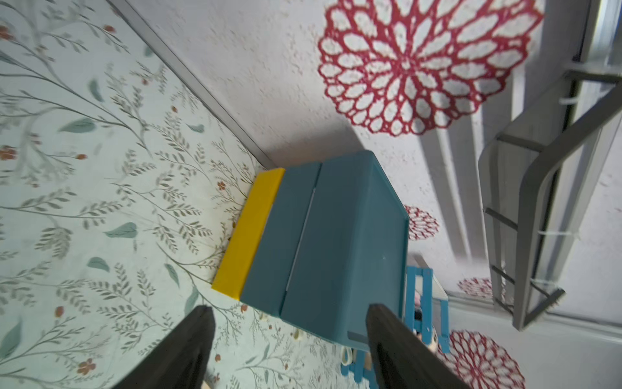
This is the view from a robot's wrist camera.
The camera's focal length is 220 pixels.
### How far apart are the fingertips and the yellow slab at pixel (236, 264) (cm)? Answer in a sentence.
The gap from the gripper tips to the yellow slab at pixel (236, 264) is around 24.1 centimeters.

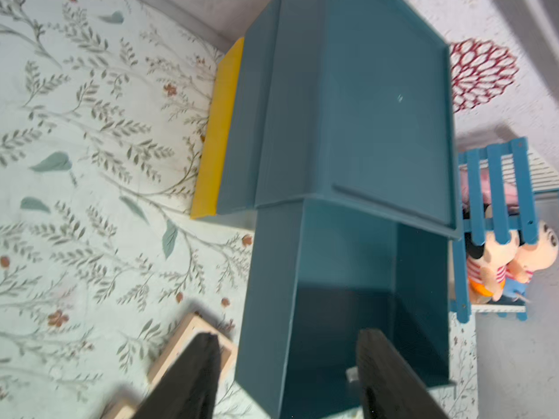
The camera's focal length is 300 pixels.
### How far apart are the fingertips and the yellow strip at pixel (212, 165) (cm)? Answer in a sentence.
The gap from the gripper tips to the yellow strip at pixel (212, 165) is around 24.9 centimeters.

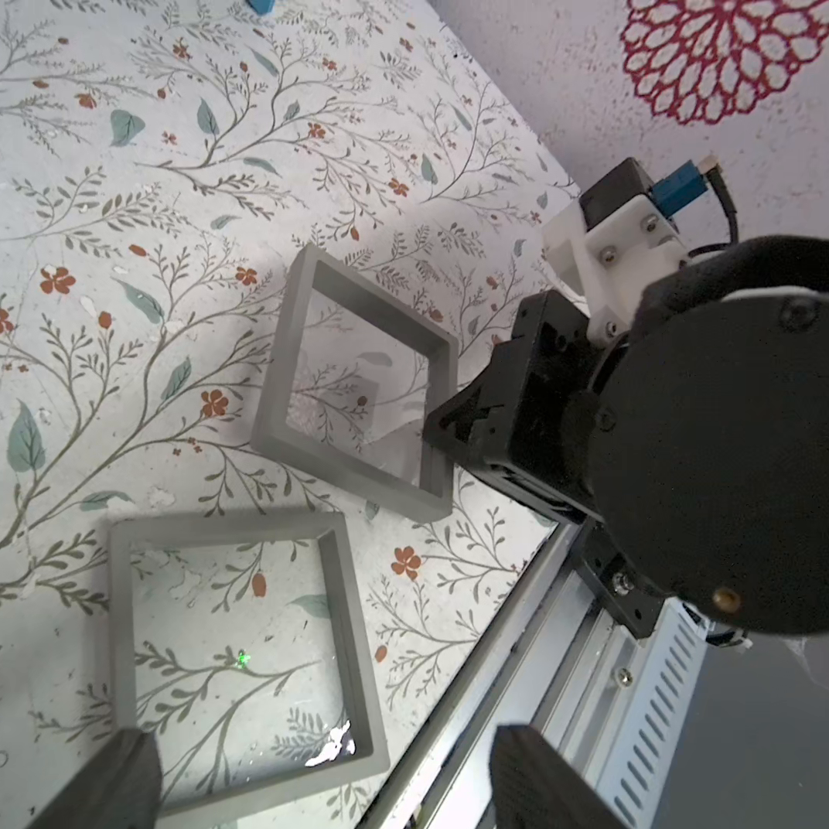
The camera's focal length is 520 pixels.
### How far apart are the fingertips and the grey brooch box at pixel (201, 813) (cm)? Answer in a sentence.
The gap from the gripper tips to the grey brooch box at pixel (201, 813) is around 12.6 centimeters.

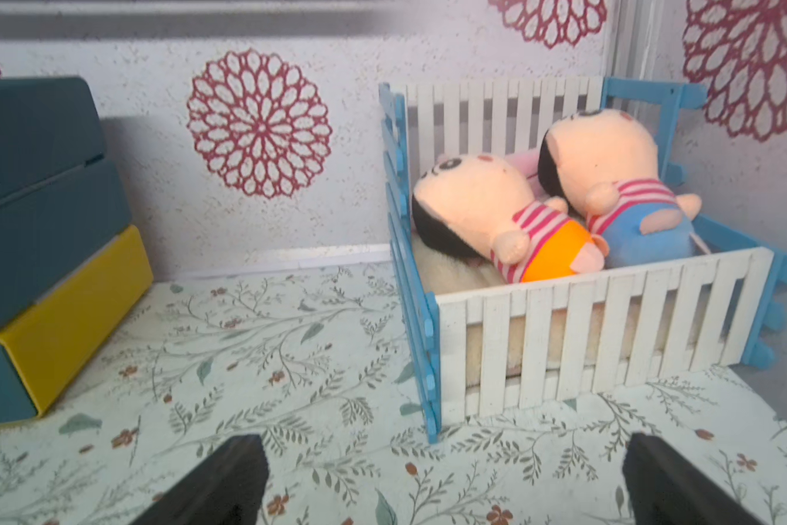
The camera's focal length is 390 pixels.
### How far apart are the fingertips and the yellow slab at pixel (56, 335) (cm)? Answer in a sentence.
The gap from the gripper tips to the yellow slab at pixel (56, 335) is around 39.8 centimeters.

